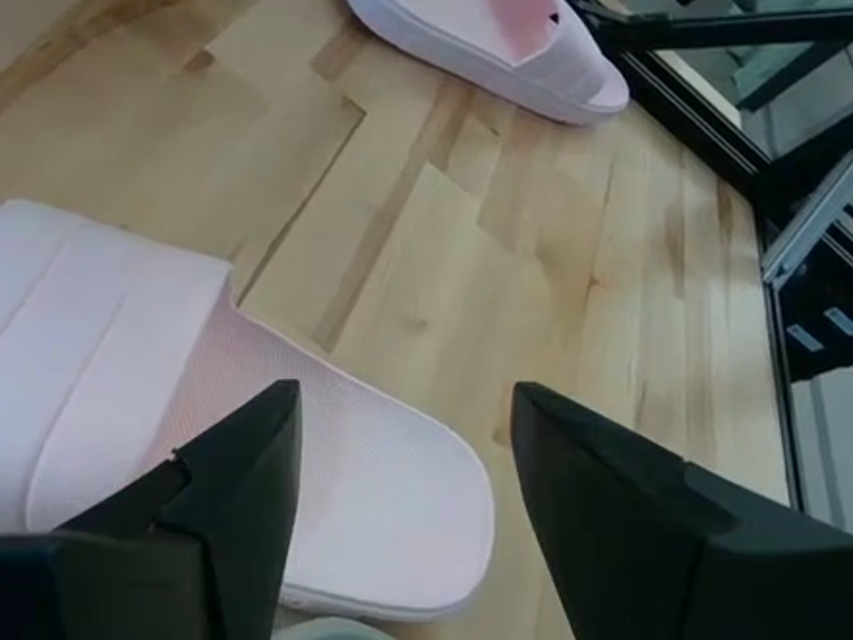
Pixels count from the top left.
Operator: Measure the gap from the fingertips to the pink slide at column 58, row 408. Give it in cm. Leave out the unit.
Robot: 9.2
